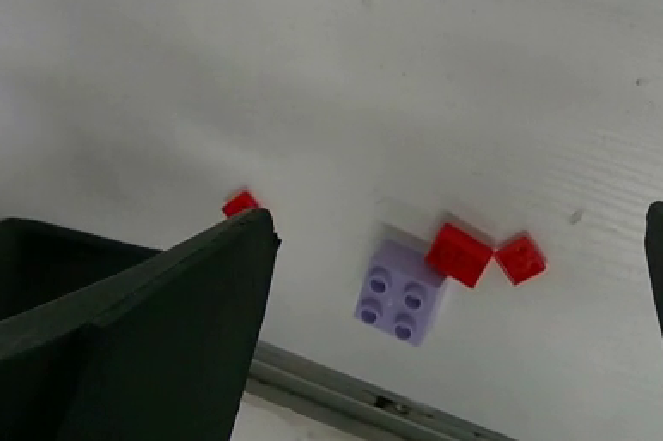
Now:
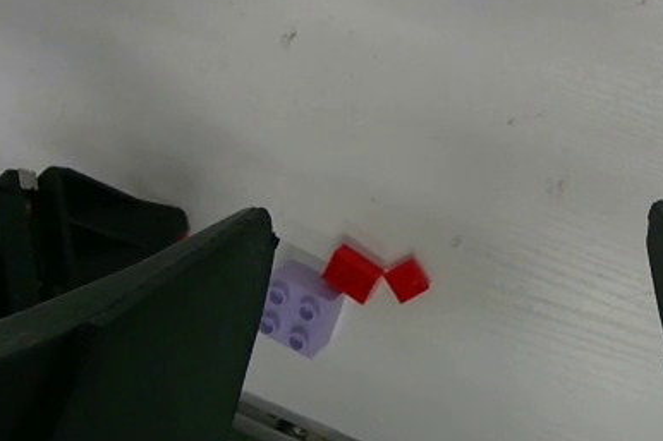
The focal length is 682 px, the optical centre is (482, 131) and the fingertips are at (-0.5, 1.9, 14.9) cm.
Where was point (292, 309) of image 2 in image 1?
[395, 297]
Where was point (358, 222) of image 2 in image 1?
[461, 198]
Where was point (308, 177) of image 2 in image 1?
[403, 151]
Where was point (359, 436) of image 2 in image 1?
[465, 417]
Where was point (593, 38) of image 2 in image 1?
out of view
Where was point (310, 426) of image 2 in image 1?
[411, 404]
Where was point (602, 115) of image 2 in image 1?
out of view
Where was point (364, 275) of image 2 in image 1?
[472, 256]
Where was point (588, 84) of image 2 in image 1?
out of view
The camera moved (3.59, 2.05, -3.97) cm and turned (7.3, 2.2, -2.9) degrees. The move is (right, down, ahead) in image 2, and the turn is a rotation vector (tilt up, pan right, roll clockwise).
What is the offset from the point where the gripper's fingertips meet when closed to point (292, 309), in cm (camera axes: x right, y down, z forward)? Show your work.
Match in image 1: (395, 297)
Lens distortion: small
Corrected for the turn = (395, 297) rotated by (-7.3, -2.2, 2.9) degrees = (353, 388)
Parallax in y = 388 - 309 = 79 px
Pixels from centre = 388 - 131 = 257 px
Depth = (focal length * move down - pixels from centre * move ahead) / parallax = (682 * 2.05 - 257 * (-3.97)) / 79 = (1398.1 - (-1020.29)) / 79 = 2418.39 / 79 = 30.6 cm
Right of the camera = (x - centre x) * depth / focal length = (292 - 482) * 30.6 / 682 = -8.5 cm
Down from the camera = (y - centre y) * depth / focal length = (309 - 131) * 30.6 / 682 = 8.0 cm
Offset = (right, down, depth) - fingertips = (-8.5, 8.0, 30.6) - (-0.5, 1.9, 14.9) = (-8.0, 6.1, 15.7) cm
Between the fingers? no
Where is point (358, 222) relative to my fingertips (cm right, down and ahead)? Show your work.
Match in image 1: (461, 198)
Lens distortion: small
Corrected for the turn = (461, 198) rotated by (-7.3, -2.2, 2.9) degrees = (428, 286)
Parallax in x = 428 - 358 = 70 px
Pixels from centre = 428 - 482 = -54 px
Depth = (focal length * move right - pixels from centre * move ahead) / parallax = (682 * 3.59 - (-54) * (-3.97)) / 70 = (2448.38 - 214.38) / 70 = 2234 / 70 = 31.9 cm
Right of the camera = (x - centre x) * depth / focal length = (358 - 482) * 31.9 / 682 = -5.8 cm
Down from the camera = (y - centre y) * depth / focal length = (222 - 131) * 31.9 / 682 = 4.3 cm
Offset = (right, down, depth) - fingertips = (-5.8, 4.3, 31.9) - (-0.5, 1.9, 14.9) = (-5.3, 2.4, 17.0) cm
Between the fingers? no
